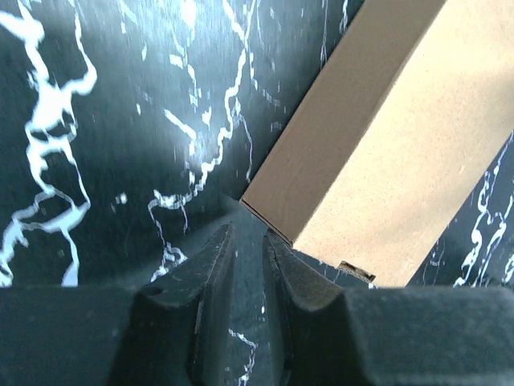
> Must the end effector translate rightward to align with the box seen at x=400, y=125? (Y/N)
Y
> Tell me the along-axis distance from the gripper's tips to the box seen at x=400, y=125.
About 22 mm along the axis.
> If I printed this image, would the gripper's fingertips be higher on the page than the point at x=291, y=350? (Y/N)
Y.
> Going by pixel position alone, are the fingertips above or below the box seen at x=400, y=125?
The fingertips appear below the box seen at x=400, y=125 in the photo.
